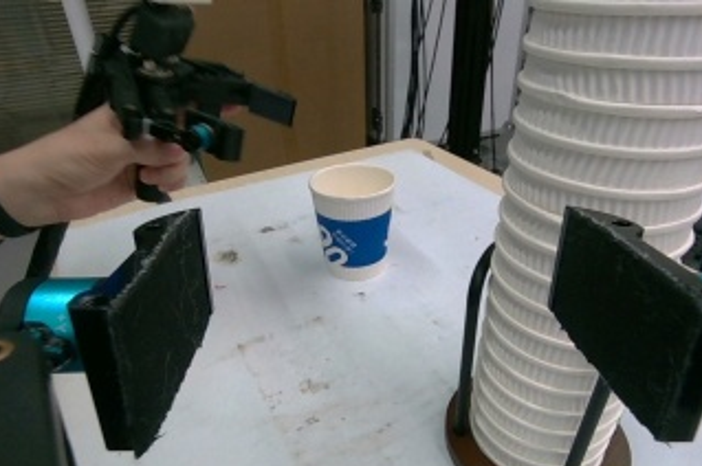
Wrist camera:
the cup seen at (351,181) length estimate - 10.9 cm
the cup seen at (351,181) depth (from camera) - 45.8 cm
